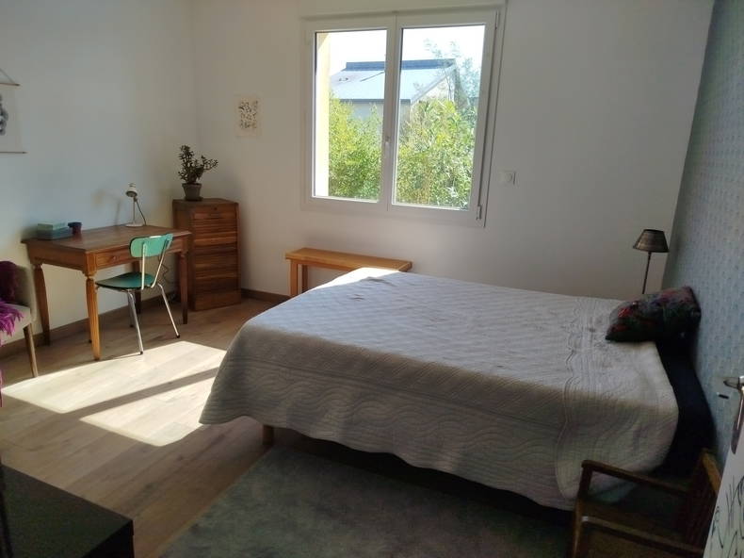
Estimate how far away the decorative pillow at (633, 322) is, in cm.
271.2
